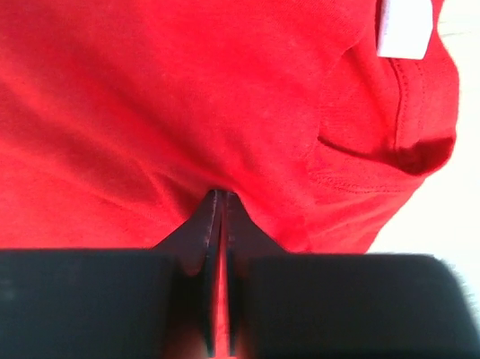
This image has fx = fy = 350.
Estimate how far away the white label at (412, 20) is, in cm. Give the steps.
Physical size ≈ 1.9 cm
Endpoints: (380, 18), (432, 22)
Size in pixels = √((432 - 380)² + (22 - 18)²) = 52 px
Distance = focal length · physical size / size in pixels = 350 · 1.9 / 52 = 12.8 cm
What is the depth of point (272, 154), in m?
0.149
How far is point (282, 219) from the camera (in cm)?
18.0
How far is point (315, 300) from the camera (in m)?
0.032
